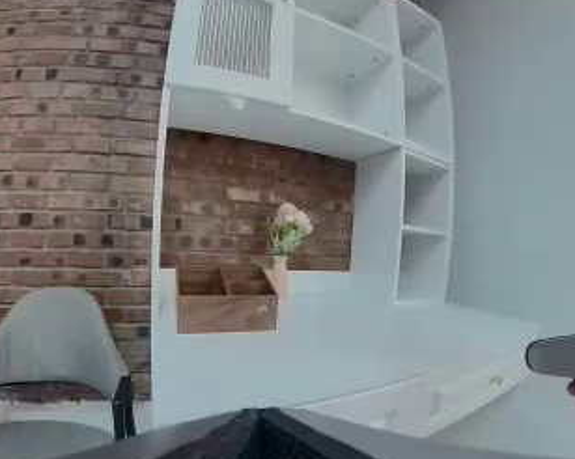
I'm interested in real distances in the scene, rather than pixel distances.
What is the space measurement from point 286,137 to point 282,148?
0.149 meters

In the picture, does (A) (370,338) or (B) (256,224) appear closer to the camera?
(A) (370,338)

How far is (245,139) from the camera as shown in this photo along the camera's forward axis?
38.22 inches

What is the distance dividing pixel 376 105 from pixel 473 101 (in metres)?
0.654

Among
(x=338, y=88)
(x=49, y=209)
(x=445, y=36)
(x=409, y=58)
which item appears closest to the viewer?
(x=49, y=209)

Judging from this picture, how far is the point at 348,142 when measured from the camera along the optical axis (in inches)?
35.77

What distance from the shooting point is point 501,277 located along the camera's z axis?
3.490 ft

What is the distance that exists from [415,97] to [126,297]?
1.362 metres

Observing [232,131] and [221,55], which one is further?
[232,131]

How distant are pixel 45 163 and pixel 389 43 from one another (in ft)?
3.910

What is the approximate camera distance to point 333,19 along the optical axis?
3.530 feet

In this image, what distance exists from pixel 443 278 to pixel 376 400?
795mm

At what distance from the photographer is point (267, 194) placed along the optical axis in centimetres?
100.8

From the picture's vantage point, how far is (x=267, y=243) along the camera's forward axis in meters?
1.004

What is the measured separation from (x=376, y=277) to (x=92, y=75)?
1146mm

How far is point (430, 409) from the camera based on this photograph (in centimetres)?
42.0

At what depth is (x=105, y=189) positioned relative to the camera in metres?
0.762

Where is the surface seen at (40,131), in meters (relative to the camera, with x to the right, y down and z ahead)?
(-0.739, -0.330, 0.668)

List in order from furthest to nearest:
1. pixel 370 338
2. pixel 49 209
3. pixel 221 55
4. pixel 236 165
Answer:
pixel 236 165
pixel 49 209
pixel 221 55
pixel 370 338

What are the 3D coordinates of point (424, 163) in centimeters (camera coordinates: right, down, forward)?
(48.6, -24.1, 97.2)

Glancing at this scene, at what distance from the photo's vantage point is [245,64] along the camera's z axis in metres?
0.637

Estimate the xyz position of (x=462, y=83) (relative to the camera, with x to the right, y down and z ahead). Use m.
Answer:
(0.878, -0.749, 1.274)

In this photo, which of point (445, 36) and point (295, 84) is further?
point (445, 36)
